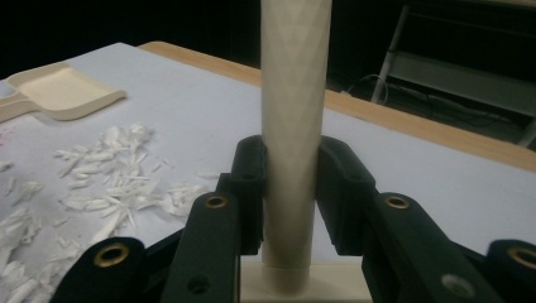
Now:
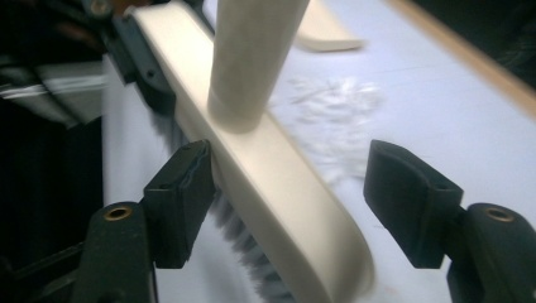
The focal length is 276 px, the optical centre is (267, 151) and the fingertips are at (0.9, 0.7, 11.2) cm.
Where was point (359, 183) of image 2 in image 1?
[149, 212]
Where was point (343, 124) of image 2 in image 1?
[118, 169]
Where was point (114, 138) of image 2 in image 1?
out of view
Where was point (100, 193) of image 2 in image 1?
out of view
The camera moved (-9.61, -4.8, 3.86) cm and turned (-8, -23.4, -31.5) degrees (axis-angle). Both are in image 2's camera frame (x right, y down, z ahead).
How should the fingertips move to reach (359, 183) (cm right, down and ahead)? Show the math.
Same point in image 1: (149, 212)
Lens distortion: small
Without the rotation = (149, 212) rotated by (8, 23.4, 31.5) degrees = (261, 136)
Shift in x = 261 − 359 = -98 px
Pixels from centre = 261 − 267 = -6 px
Depth = (focal length × move right − pixels from centre × move ahead) / shift = (276 × (-9.61) − (-6) × 3.86) / (-98) = (-2652.36 − (-23.16)) / (-98) = -2629.2 / (-98) = 26.8 cm
Right of the camera = (x − centre x) × depth / focal length = (359 − 267) × 26.8 / 276 = 8.9 cm
Down from the camera = (y − centre y) × depth / focal length = (183 − 151) × 26.8 / 276 = 3.1 cm
Offset = (right, down, depth) − fingertips = (8.9, 3.1, 26.8) − (0.9, 0.7, 11.2) = (8.0, 2.4, 15.6) cm
Would the fingertips close on that exact spot? no
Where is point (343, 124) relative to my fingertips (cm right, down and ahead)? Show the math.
Same point in image 1: (118, 169)
Lens distortion: small
Without the rotation = (118, 169) rotated by (8, 23.4, 31.5) degrees = (258, 88)
Shift in x = 258 − 343 = -85 px
Pixels from centre = 258 − 267 = -9 px
Depth = (focal length × move right − pixels from centre × move ahead) / shift = (276 × (-9.61) − (-9) × 3.86) / (-85) = (-2652.36 − (-34.74)) / (-85) = -2617.62 / (-85) = 30.8 cm
Right of the camera = (x − centre x) × depth / focal length = (343 − 267) × 30.8 / 276 = 8.5 cm
Down from the camera = (y − centre y) × depth / focal length = (124 − 151) × 30.8 / 276 = -3.0 cm
Offset = (right, down, depth) − fingertips = (8.5, -3.0, 30.8) − (0.9, 0.7, 11.2) = (7.6, -3.7, 19.6) cm
Would the fingertips close on that exact spot? no
